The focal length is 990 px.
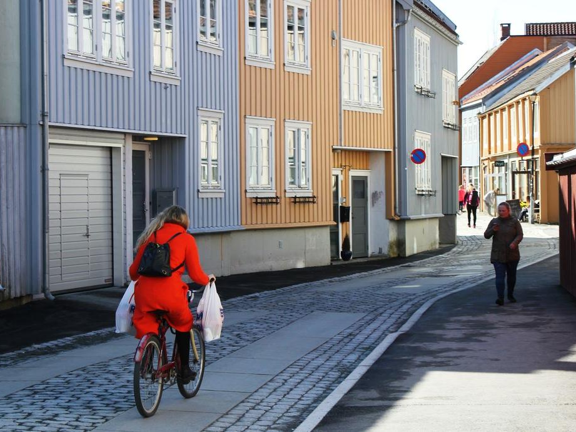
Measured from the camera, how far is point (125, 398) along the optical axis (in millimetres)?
8348

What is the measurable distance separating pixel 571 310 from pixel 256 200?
9319 millimetres

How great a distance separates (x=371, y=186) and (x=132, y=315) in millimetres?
21949

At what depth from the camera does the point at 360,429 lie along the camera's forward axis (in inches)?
284

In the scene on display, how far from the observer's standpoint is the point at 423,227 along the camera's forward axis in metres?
32.1

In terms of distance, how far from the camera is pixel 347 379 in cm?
936

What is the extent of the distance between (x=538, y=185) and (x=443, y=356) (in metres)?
40.3

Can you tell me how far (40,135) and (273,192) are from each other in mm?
8701

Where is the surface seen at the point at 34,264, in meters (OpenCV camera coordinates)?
(-3.91, 0.74, 15.24)

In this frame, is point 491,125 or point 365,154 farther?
point 491,125

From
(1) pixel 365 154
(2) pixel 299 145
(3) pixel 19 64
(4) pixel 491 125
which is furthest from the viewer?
(4) pixel 491 125

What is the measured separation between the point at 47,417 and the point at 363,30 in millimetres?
21496

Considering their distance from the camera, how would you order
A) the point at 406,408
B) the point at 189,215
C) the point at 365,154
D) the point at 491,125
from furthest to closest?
the point at 491,125
the point at 365,154
the point at 189,215
the point at 406,408

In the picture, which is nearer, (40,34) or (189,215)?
(40,34)

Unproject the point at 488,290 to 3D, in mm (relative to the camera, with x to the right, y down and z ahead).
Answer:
(3731, 1387, 18375)

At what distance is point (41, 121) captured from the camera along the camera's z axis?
1530 centimetres

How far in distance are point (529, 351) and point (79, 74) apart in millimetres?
8927

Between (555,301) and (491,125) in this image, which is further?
(491,125)

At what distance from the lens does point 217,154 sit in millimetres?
20982

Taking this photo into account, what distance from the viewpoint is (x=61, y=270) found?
650 inches

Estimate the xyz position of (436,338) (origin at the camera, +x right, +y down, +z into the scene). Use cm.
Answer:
(184, 152, 1219)

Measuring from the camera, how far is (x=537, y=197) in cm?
4977

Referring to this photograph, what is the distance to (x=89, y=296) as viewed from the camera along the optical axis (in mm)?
16232
